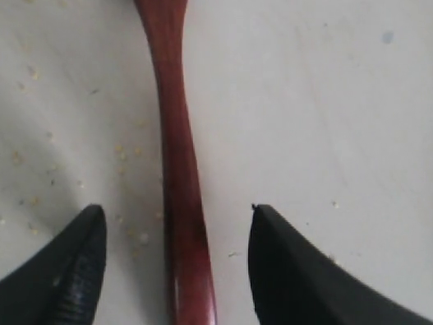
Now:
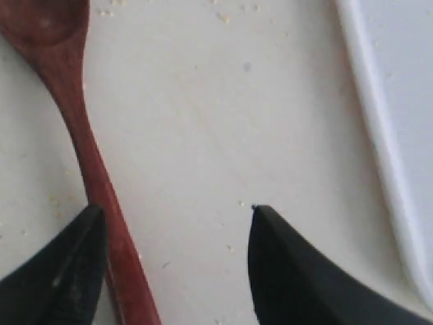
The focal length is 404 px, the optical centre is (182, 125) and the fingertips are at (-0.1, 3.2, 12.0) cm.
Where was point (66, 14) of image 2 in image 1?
out of view
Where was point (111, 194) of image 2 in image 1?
[192, 164]
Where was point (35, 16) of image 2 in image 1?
out of view
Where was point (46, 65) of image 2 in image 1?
out of view
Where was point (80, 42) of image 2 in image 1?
out of view
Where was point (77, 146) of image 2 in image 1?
[163, 97]
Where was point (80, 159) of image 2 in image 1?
[162, 114]
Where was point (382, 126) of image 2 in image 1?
out of view
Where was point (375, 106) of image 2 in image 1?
out of view
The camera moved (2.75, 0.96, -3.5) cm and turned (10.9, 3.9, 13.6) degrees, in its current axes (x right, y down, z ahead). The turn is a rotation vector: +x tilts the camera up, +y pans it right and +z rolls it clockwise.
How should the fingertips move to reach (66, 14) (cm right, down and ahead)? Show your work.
Same point in image 1: out of view, so can't triangulate
Depth ≈ 16.3 cm
Right of the camera = (x - centre x) × depth / focal length = (66 - 182) × 16.3 / 404 = -4.7 cm
Down from the camera = (y - centre y) × depth / focal length = (14 - 125) × 16.3 / 404 = -4.5 cm
Offset = (right, down, depth) - fingertips = (-4.7, -4.5, 16.3) - (-0.1, 3.2, 12.0) = (-4.6, -7.7, 4.3) cm
If I closed now, would that point be between the fingertips? no
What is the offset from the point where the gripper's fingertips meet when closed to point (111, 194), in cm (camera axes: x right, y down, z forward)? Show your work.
Same point in image 1: (192, 164)
Lens distortion: small
Corrected for the turn = (192, 164) rotated by (-10.9, -3.9, -13.6) degrees = (183, 243)
Disparity in x = 183 - 111 = 72 px
Pixels from centre = 183 - 182 = 1 px
Depth = (focal length × move right - pixels from centre × move ahead) / disparity = (404 × 2.75 - 1 × (-3.5)) / 72 = (1111 - (-3.5)) / 72 = 1114.5 / 72 = 15.5 cm
Right of the camera = (x - centre x) × depth / focal length = (111 - 182) × 15.5 / 404 = -2.7 cm
Down from the camera = (y - centre y) × depth / focal length = (194 - 125) × 15.5 / 404 = 2.6 cm
Offset = (right, down, depth) - fingertips = (-2.7, 2.6, 15.5) - (-0.1, 3.2, 12.0) = (-2.6, -0.6, 3.5) cm
If I closed now, would that point be between the fingertips? no
